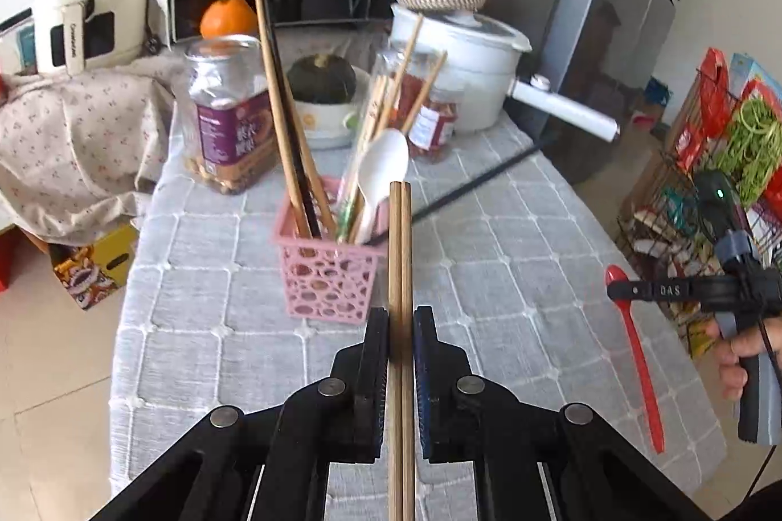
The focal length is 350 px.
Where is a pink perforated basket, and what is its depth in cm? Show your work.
Location: (327, 279)
Edge pixels: (279, 252), (373, 281)
Apparent span = √((373 - 279)² + (281 - 252)²) = 98 px
Actual span ≈ 7.2 cm
Depth = focal length · actual span / apparent span = 350 · 7.2 / 98 = 25.7 cm
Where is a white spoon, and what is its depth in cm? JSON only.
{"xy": [384, 163], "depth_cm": 25.5}
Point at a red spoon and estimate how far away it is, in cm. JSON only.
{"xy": [650, 407], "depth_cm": 24.0}
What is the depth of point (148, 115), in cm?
46.1
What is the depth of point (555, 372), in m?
0.29
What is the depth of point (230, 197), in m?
0.38
